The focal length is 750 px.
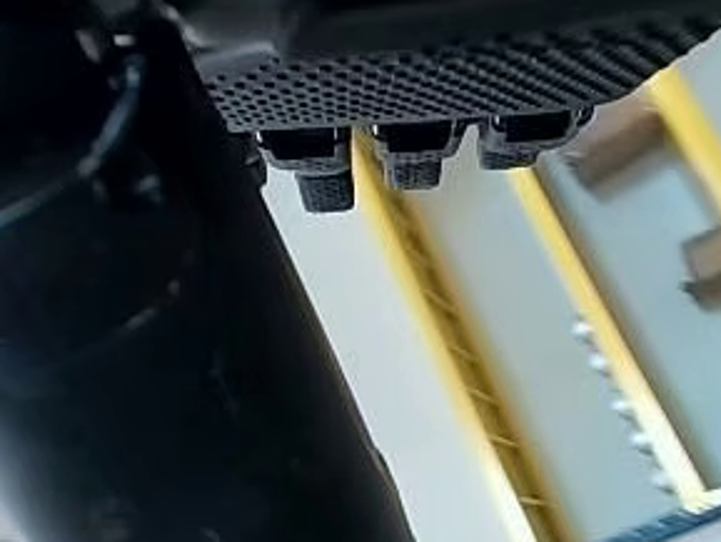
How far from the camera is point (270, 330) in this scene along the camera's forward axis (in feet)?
0.262

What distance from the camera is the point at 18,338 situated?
0.070 m

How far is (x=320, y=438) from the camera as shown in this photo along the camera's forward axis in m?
0.083

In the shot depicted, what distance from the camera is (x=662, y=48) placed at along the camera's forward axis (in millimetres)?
83

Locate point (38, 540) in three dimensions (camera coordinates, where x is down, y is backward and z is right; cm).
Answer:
(3.0, -7.9, -3.6)

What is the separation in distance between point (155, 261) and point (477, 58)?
1.50 inches

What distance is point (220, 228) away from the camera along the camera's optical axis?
0.076 meters

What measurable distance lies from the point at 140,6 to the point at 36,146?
1.5 cm

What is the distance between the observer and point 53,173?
2.70 inches

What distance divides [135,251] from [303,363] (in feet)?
0.073

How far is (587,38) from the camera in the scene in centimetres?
7.9

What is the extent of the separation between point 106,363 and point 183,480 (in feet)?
0.050

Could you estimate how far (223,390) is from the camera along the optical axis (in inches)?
3.02

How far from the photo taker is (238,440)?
0.078m

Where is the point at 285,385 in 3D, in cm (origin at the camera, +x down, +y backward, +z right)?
(1.2, -8.0, -0.8)

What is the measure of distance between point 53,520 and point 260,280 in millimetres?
34

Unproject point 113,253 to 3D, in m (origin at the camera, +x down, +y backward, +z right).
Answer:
(-0.001, -0.071, -0.023)
